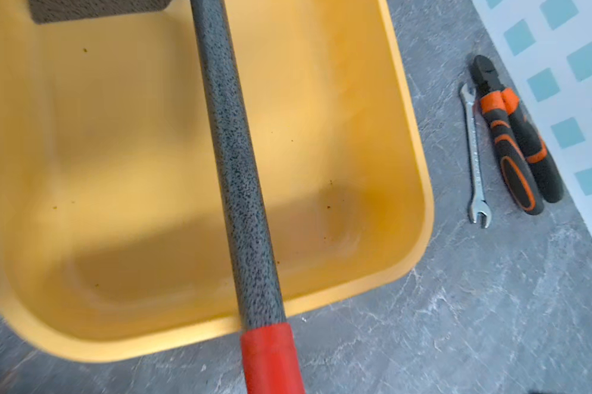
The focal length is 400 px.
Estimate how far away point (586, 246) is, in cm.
42.9
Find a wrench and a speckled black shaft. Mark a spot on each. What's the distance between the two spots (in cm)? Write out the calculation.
Wrench: at (478, 208), depth ~ 37.8 cm
Speckled black shaft: at (248, 233), depth ~ 20.2 cm
Difference in the image plane ~ 19.8 cm
Depth difference = 37.8 - 20.2 = 17.6 cm
Distance = sqrt(difference in the image plane**2 + depth difference**2) = sqrt(19.8**2 + 17.6**2) = 26.5 cm
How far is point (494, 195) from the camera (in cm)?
39.4
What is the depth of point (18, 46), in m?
0.25
